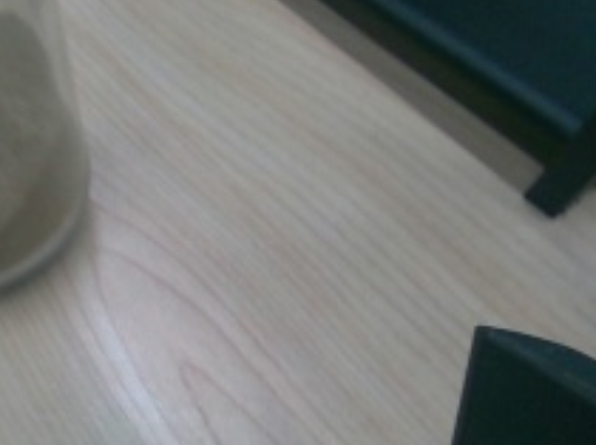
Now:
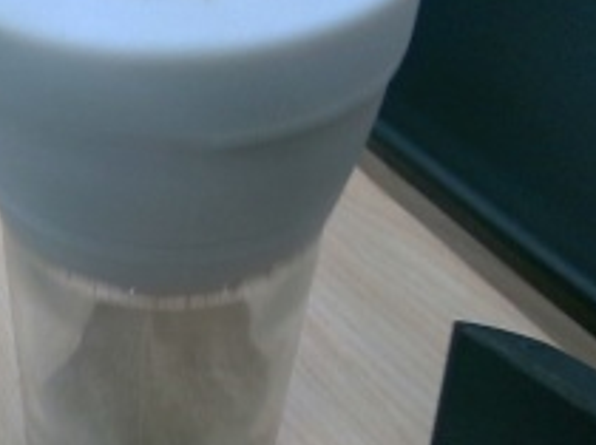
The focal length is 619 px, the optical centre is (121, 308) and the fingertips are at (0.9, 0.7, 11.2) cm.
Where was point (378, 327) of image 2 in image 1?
[221, 97]
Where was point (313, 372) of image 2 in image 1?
[146, 140]
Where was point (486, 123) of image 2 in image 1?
out of view
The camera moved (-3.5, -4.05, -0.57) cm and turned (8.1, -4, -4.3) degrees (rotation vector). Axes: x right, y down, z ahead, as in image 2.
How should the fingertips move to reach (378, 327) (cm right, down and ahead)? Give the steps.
Same point in image 1: (221, 97)
Lens distortion: small
With the camera's turn undone = (221, 97) rotated by (-8.1, 4, 4.3) degrees = (274, 198)
Parallax in y = 198 - 327 = -129 px
Pixels from centre = 198 - 308 = -110 px
Depth = (focal length * move down - pixels from centre * move ahead) / parallax = (619 * (-4.05) - (-110) * (-0.57)) / (-129) = (-2506.95 - 62.7) / (-129) = -2569.65 / (-129) = 19.9 cm
Right of the camera = (x - centre x) * depth / focal length = (378 - 121) * 19.9 / 619 = 8.3 cm
Down from the camera = (y - centre y) * depth / focal length = (327 - 308) * 19.9 / 619 = 0.6 cm
From the fingertips = (right, down, depth) - fingertips = (8.3, 0.6, 19.9) - (0.9, 0.7, 11.2) = (7.4, -0.1, 8.7) cm
Between the fingers? no
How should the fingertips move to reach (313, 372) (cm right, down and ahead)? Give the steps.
Same point in image 1: (146, 140)
Lens distortion: small
With the camera's turn undone = (146, 140) rotated by (-8.1, 4, 4.3) degrees = (197, 234)
Parallax in y = 234 - 372 = -138 px
Pixels from centre = 234 - 308 = -74 px
Depth = (focal length * move down - pixels from centre * move ahead) / parallax = (619 * (-4.05) - (-74) * (-0.57)) / (-138) = (-2506.95 - 42.18) / (-138) = -2549.13 / (-138) = 18.5 cm
Right of the camera = (x - centre x) * depth / focal length = (313 - 121) * 18.5 / 619 = 5.7 cm
Down from the camera = (y - centre y) * depth / focal length = (372 - 308) * 18.5 / 619 = 1.9 cm
From the fingertips = (right, down, depth) - fingertips = (5.7, 1.9, 18.5) - (0.9, 0.7, 11.2) = (4.8, 1.2, 7.3) cm
Between the fingers? no
